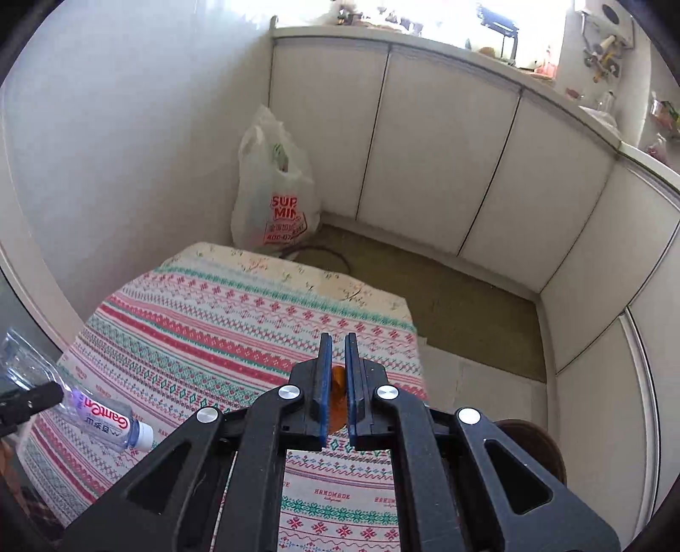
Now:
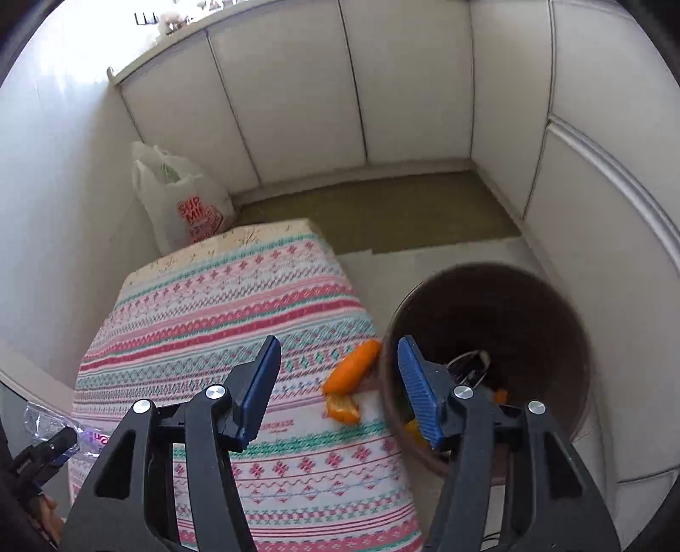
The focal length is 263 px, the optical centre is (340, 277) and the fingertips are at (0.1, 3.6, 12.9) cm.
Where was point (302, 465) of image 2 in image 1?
[340, 531]
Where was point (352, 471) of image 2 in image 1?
[378, 545]
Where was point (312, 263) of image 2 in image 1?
[408, 359]
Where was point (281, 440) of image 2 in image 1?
[331, 507]
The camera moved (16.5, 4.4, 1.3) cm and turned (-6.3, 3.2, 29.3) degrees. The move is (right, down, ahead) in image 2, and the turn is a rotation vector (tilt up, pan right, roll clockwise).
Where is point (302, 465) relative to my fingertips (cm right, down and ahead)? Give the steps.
Same point in image 1: (340, 531)
Lens distortion: too large to triangulate
Estimated depth: about 21.4 cm
Right of the camera: about -3.9 cm
Down from the camera: about 19.1 cm
Offset = (right, down, depth) - fingertips = (-3.9, 19.1, 21.4) - (0.1, 3.6, 12.9) = (-4.0, 15.5, 8.5) cm
Between the fingers? no
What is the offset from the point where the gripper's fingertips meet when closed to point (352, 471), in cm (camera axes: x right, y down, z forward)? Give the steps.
Same point in image 1: (378, 545)
Lens distortion: too large to triangulate
Estimated depth: about 20.3 cm
Right of the camera: about 1.2 cm
Down from the camera: about 18.9 cm
Offset = (right, down, depth) - fingertips = (1.2, 18.9, 20.3) - (0.1, 3.6, 12.9) = (1.1, 15.3, 7.4) cm
Between the fingers? no
